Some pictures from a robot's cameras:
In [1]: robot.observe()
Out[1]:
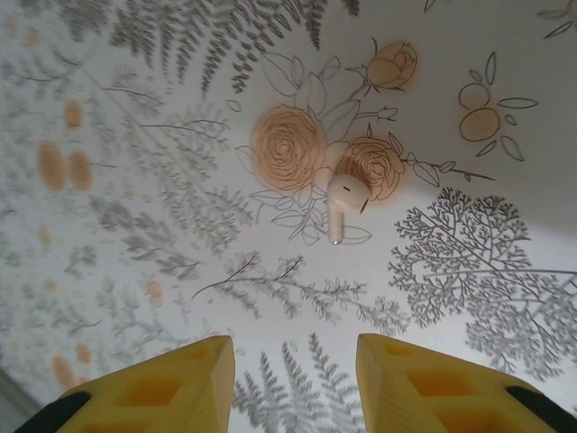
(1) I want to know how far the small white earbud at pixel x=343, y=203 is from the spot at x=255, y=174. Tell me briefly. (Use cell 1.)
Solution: Best guess: 54 millimetres.
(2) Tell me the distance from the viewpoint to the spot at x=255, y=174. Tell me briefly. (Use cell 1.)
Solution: Looks like 176 millimetres.
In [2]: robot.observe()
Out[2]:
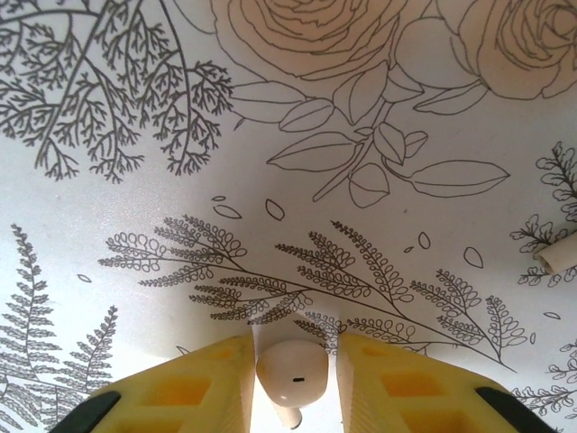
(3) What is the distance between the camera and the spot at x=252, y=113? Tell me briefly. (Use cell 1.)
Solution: Maybe 170 millimetres.
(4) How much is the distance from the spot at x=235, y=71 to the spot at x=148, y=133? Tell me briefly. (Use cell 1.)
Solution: ~74 millimetres
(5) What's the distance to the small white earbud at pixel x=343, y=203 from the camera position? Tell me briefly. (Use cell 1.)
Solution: 141 millimetres from the camera.
